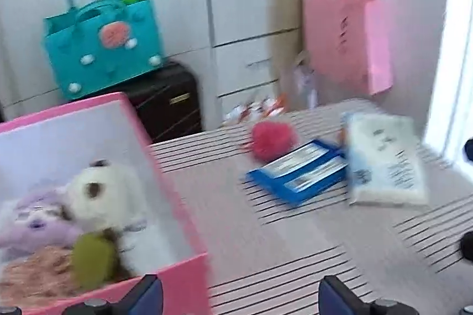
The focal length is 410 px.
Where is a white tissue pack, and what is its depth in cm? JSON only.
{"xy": [387, 165], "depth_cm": 47.0}
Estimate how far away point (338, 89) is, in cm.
130.8
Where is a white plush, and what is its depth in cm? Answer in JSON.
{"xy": [102, 190], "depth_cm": 39.9}
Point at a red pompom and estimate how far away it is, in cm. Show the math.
Location: (272, 138)
Edge pixels: (248, 150), (293, 127)
Span in the image = √((293 - 248)² + (150 - 127)²) = 51 px
Physical span ≈ 6.6 cm
Distance from the camera = focal length × physical span / span in the image = 410 × 6.6 / 51 = 53.1 cm
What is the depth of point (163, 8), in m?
1.169
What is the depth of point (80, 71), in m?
0.978
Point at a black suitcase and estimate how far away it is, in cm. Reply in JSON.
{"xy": [168, 101], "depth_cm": 110.5}
